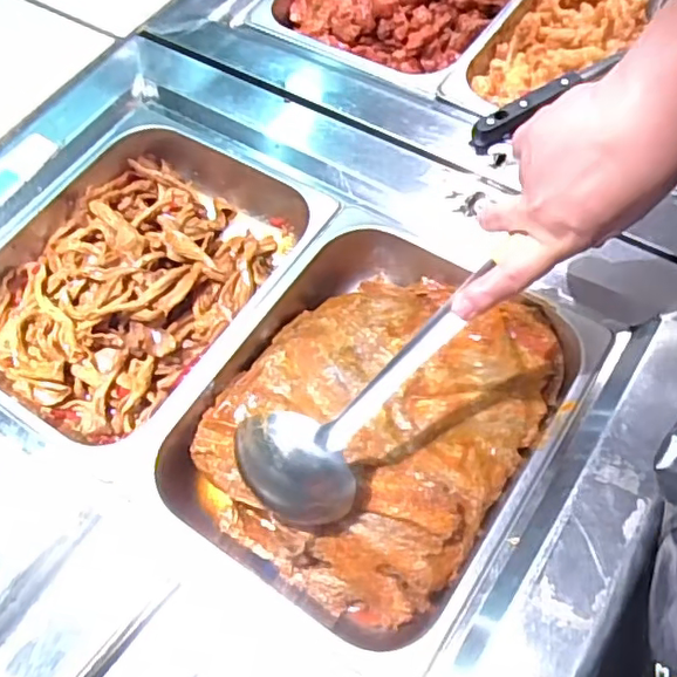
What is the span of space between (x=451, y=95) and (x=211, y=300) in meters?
0.320

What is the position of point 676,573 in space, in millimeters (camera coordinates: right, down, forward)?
(200, 139, 396)

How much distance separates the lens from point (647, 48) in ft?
1.091

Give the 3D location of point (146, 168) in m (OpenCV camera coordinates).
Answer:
(-0.201, -0.179, 0.705)

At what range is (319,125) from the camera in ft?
2.173

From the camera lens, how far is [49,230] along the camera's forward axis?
670mm

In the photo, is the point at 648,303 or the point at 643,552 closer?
the point at 643,552

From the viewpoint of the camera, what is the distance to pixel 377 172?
629mm

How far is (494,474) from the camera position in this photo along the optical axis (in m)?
0.509

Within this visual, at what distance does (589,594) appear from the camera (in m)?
0.434

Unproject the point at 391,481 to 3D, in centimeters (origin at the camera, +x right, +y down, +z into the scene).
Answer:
(3.8, 10.3, 47.9)

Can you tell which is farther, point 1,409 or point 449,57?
point 449,57

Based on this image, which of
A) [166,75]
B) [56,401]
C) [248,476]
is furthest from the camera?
[166,75]

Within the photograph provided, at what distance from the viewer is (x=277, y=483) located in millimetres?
467

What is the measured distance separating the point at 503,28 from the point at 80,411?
1.946ft

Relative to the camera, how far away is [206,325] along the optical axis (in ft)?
2.017

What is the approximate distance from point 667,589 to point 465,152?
409 millimetres

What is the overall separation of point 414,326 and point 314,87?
0.289 metres

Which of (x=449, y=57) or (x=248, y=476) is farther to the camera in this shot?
(x=449, y=57)

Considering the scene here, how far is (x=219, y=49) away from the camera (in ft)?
2.400

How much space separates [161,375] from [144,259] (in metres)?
0.111

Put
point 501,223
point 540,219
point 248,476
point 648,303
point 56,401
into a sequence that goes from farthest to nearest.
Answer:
point 56,401, point 648,303, point 248,476, point 501,223, point 540,219

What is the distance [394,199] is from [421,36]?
25.8 cm
